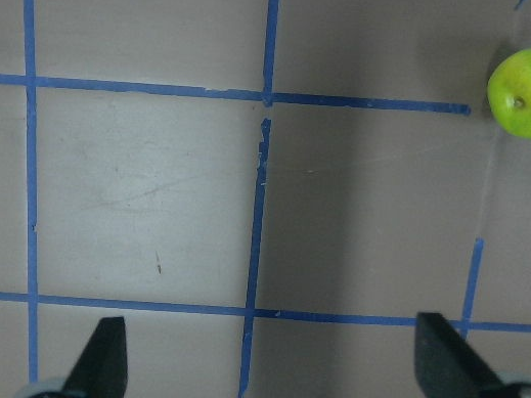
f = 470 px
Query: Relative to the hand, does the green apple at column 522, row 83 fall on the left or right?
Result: Right.
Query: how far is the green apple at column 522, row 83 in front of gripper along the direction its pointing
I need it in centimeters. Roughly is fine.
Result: Around 27 cm to go.
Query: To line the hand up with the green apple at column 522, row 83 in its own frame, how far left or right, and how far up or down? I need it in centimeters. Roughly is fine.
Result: The gripper should go 24 cm right and 9 cm up.
